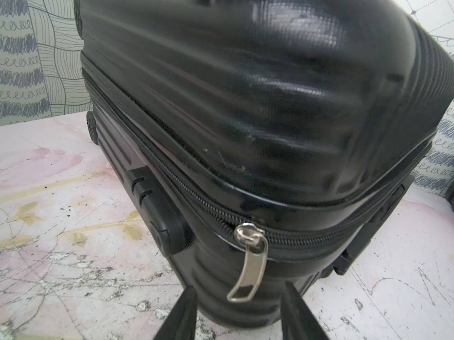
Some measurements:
sideways and up-down fingertip shift to the suitcase at (224,111) (inches; use signs: + is left and down): (+0.2, -2.8)
remaining stroke from the fingertips to the suitcase at (224,111) (inches): 0.8
